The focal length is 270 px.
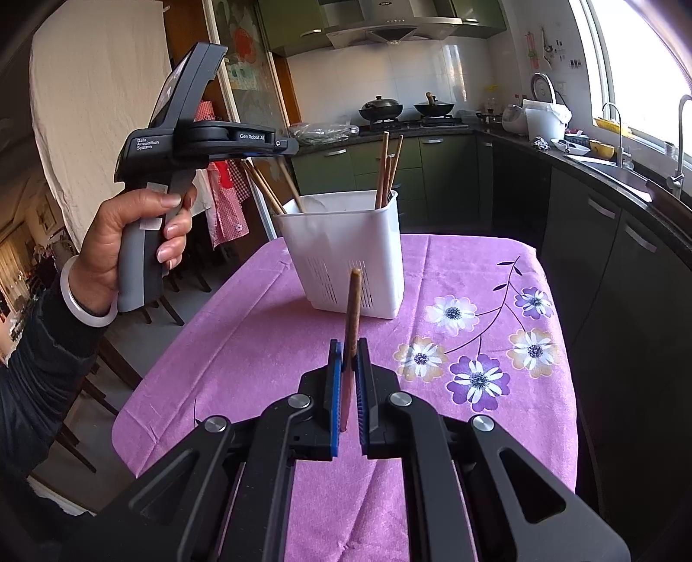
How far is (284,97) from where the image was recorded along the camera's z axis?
1.652 meters

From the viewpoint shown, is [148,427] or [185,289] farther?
[185,289]

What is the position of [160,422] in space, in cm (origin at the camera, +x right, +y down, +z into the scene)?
(-25.8, 19.2, 27.1)

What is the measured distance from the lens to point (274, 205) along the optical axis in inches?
11.82

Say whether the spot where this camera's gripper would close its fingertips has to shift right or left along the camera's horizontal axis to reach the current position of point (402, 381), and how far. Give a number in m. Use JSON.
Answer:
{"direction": "right", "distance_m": 0.063}

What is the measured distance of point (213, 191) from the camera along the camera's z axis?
1.177 metres

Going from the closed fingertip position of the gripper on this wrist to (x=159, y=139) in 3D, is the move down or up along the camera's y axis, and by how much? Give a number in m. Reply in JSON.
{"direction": "up", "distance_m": 0.131}

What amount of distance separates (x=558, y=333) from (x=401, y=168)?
64.50 inches

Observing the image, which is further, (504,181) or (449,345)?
(504,181)

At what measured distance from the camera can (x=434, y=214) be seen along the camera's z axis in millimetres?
1843

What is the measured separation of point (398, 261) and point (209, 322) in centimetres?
34.1

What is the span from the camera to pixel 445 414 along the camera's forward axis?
230 millimetres

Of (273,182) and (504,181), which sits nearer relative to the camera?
(504,181)

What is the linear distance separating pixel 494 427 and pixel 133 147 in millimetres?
222

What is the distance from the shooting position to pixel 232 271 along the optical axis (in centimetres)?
211.9

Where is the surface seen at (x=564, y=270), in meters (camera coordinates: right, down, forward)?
(0.846, -0.057, 0.764)

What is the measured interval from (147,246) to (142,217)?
0.88 inches

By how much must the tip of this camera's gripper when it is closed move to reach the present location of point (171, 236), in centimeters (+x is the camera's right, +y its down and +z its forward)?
(-13.4, -7.4, 4.3)

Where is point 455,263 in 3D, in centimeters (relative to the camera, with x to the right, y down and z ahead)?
(18.7, -3.6, 42.0)

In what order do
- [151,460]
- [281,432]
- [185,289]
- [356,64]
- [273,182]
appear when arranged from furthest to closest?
[185,289] → [356,64] → [273,182] → [151,460] → [281,432]

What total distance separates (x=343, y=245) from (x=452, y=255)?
0.239m

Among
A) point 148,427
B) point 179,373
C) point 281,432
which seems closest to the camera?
point 281,432

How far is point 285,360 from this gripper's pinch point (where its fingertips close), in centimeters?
22.5

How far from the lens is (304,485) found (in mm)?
198

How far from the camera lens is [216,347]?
0.375 meters

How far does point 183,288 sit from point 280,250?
6.531ft

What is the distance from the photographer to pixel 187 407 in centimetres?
28.9
